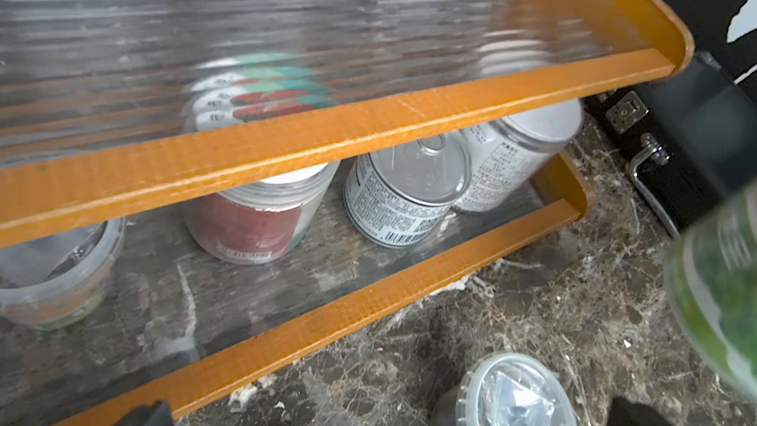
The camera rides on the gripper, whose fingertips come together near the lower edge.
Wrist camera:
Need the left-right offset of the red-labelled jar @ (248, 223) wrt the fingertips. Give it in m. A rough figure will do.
0.08 m left
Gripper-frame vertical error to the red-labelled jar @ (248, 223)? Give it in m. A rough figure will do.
0.05 m down
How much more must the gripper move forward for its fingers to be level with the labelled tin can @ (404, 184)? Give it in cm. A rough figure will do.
19 cm
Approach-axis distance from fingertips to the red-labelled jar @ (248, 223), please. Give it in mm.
140 mm
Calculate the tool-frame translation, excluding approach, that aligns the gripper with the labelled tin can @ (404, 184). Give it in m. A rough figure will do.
0.01 m right; 0.05 m down
